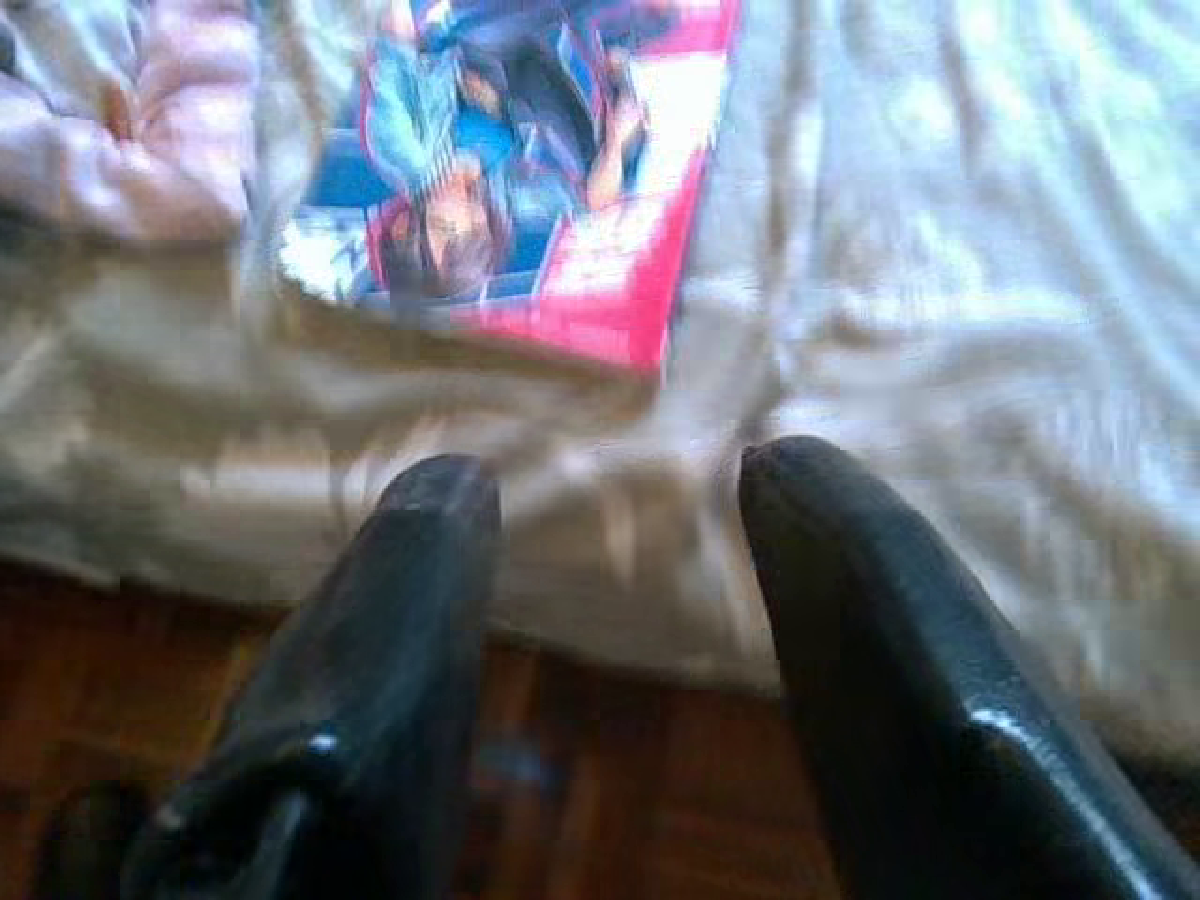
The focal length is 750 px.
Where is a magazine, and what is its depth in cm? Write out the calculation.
Pixel: (507, 188)
Edges: (340, 117), (697, 187)
Apparent size = √((697 − 340)² + (187 − 117)²) = 364 px
Real size ≈ 14.9 cm
Distance = focal length × real size / apparent size = 750 × 14.9 / 364 = 30.7 cm
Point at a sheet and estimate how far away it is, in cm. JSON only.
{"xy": [944, 276], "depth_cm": 30.9}
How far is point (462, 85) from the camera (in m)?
0.31
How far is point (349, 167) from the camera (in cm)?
30.0
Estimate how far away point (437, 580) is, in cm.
6.6
